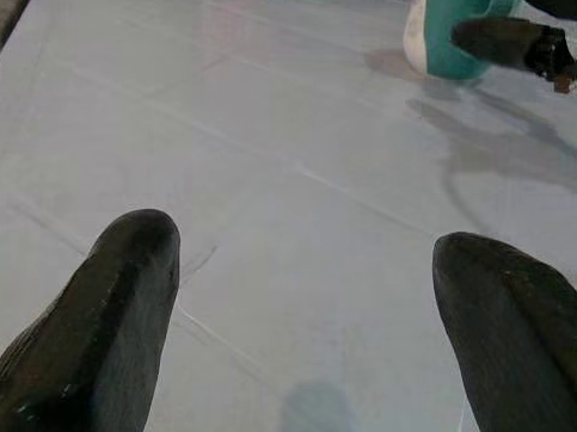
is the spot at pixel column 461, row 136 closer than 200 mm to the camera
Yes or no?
no

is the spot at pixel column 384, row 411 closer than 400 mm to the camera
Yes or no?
yes

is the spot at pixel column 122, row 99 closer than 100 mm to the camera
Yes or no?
no

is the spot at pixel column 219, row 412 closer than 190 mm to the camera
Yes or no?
yes

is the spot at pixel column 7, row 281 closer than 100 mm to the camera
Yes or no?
no

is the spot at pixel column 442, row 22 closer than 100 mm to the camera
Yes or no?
no

